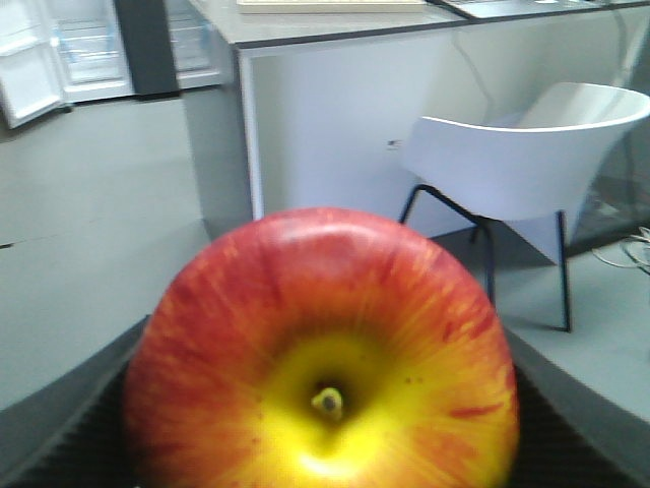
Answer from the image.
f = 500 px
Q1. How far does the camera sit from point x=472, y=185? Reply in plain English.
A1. Measured from the camera, point x=472, y=185 is 127.3 cm away.

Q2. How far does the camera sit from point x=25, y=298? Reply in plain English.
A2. Measured from the camera, point x=25, y=298 is 168.9 cm away.

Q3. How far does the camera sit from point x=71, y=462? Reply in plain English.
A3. Measured from the camera, point x=71, y=462 is 7.2 cm away.

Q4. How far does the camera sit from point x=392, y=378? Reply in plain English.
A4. Measured from the camera, point x=392, y=378 is 8.7 cm away.

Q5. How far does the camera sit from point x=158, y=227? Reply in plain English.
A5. Measured from the camera, point x=158, y=227 is 201.6 cm away.

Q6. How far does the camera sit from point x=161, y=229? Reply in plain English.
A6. Measured from the camera, point x=161, y=229 is 201.1 cm away.

